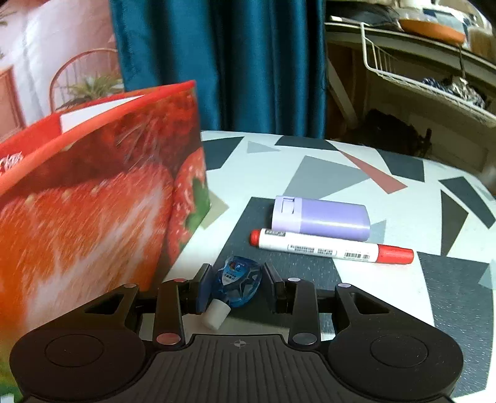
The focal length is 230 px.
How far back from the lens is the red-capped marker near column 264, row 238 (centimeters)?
19.2 cm
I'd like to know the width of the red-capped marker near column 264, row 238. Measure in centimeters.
1.5 cm
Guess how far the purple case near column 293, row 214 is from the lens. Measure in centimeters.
19.9 cm
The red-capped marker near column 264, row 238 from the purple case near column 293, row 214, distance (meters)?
0.034 m
